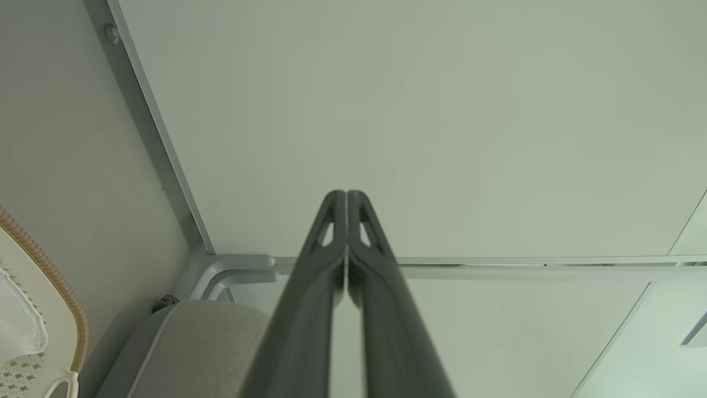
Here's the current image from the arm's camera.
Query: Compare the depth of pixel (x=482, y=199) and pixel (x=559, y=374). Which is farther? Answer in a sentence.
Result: I think pixel (x=559, y=374).
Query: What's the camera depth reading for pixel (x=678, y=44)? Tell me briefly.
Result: Depth: 0.516 metres.
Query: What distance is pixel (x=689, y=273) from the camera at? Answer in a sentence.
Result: Pixel (x=689, y=273) sits about 0.776 metres away.
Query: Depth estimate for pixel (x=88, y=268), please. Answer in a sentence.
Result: Pixel (x=88, y=268) sits about 0.582 metres away.
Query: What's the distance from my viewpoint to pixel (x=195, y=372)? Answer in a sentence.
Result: It's about 0.590 metres away.
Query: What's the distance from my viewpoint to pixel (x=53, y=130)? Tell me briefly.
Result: Looks like 0.508 metres.
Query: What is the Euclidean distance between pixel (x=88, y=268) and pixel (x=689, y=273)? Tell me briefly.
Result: Looks like 1.206 metres.
